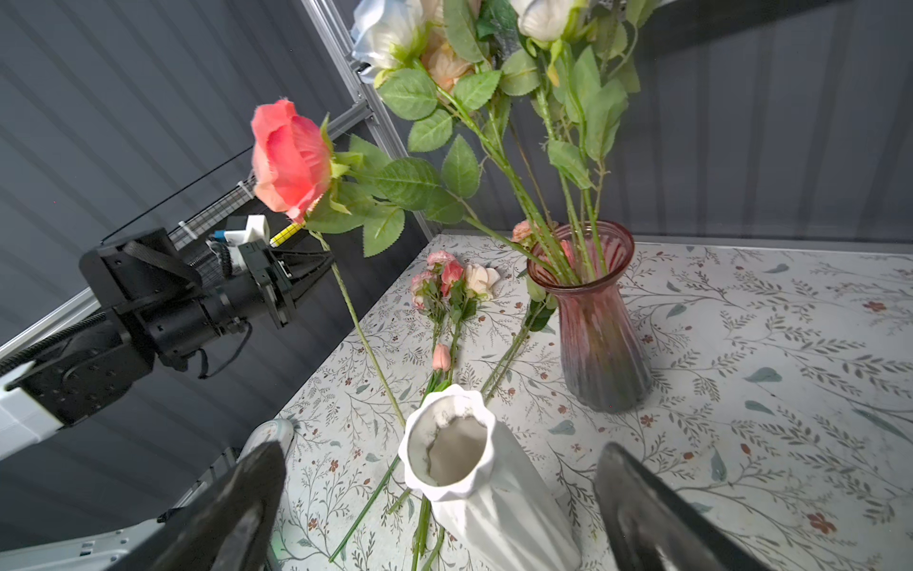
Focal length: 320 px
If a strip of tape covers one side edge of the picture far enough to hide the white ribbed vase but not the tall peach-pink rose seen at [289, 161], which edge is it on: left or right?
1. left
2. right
2. right
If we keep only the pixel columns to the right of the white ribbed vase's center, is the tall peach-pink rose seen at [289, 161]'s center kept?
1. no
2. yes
1. no
